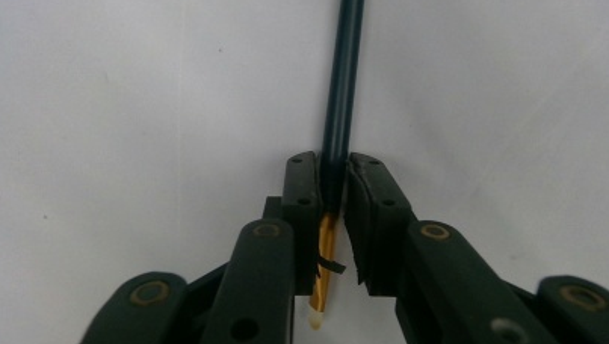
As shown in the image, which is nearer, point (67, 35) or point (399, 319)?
point (399, 319)

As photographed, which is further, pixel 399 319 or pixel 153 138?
pixel 153 138

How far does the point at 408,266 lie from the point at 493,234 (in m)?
0.059

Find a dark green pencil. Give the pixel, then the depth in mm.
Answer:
(343, 83), 97 mm

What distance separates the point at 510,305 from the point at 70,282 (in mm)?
133

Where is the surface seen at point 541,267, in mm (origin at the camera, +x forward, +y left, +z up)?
(113, -83, -34)

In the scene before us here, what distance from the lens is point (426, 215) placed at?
110mm

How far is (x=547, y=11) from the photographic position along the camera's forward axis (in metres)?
0.096

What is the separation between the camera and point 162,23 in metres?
0.097

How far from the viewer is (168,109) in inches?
4.04

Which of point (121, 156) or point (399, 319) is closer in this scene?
point (399, 319)

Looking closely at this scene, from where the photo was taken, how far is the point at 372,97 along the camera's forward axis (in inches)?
4.00

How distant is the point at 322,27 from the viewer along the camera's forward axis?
3.84 inches

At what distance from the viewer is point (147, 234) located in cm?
11.1

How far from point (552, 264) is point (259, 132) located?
0.111 meters

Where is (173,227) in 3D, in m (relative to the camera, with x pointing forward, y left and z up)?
(0.111, 0.045, -0.019)

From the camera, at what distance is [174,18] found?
0.097m

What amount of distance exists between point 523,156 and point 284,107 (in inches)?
3.09
